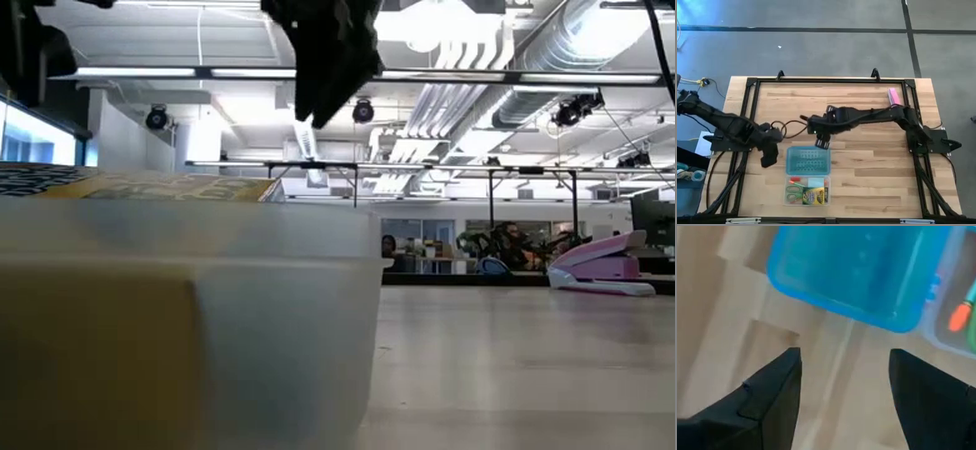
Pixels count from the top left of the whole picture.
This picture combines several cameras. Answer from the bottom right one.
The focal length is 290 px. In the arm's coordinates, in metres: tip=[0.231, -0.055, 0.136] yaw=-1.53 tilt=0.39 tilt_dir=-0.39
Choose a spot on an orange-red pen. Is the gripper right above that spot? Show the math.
Orange-red pen: at (974, 291)
Spot straight below the gripper: (806, 333)
Error right in the image ≈ 0.164 m
Error up in the image ≈ 0.040 m
Image right, in the arm's axes = (cos(yaw), sin(yaw)) = (cos(-1.53), sin(-1.53)) = (0.041, -0.999)
Image up, in the arm's axes = (-sin(yaw), cos(yaw)) = (0.999, 0.041)
Move = error right × image right + error up × image up = 0.164 × (0.041, -0.999) + 0.040 × (0.999, 0.041) = (0.047, -0.162) m
Target = tip + move = (0.231, -0.055) + (0.047, -0.162) = (0.278, -0.217) m
Length of the move = √(0.047² + (-0.162)²) = 0.169 m
Lined up (within 0.02 m)? 0.169 ≥ 0.02, so no
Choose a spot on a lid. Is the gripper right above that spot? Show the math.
Lid: at (867, 238)
Spot straight below the gripper: (806, 333)
Error right in the image ≈ 0.056 m
Error up in the image ≈ 0.089 m
Image right, in the arm's axes = (cos(yaw), sin(yaw)) = (cos(-1.53), sin(-1.53)) = (0.041, -0.999)
Image up, in the arm's axes = (-sin(yaw), cos(yaw)) = (0.999, 0.041)
Move = error right × image right + error up × image up = 0.056 × (0.041, -0.999) + 0.089 × (0.999, 0.041) = (0.091, -0.052) m
Target = tip + move = (0.231, -0.055) + (0.091, -0.052) = (0.322, -0.107) m
Length of the move = √(0.091² + (-0.052)²) = 0.105 m
Lined up (within 0.02 m)? 0.105 ≥ 0.02, so no
